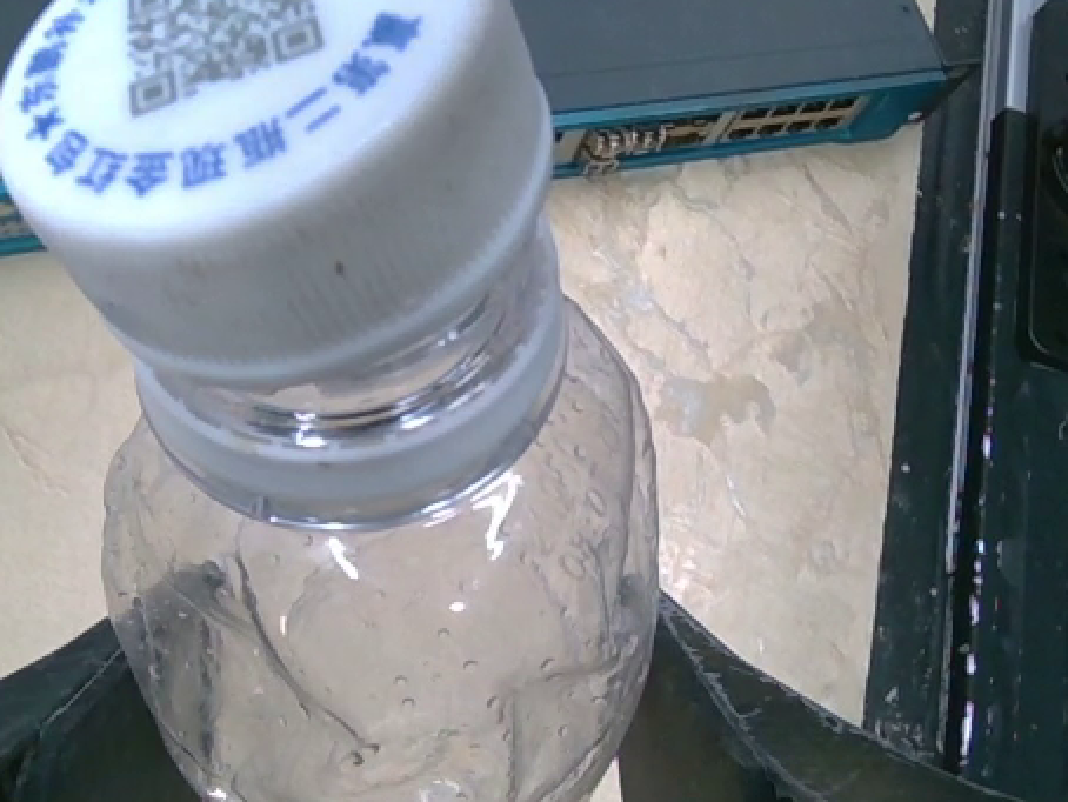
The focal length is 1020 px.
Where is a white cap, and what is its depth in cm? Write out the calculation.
Pixel: (271, 125)
Edges: (44, 241), (517, 26)
Span in the image = √((517 - 44)² + (241 - 26)²) = 520 px
True span ≈ 2.7 cm
Depth = focal length × true span / span in the image = 1020 × 2.7 / 520 = 5.3 cm
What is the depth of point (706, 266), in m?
0.415
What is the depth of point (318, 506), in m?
0.074
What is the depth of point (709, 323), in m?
0.406
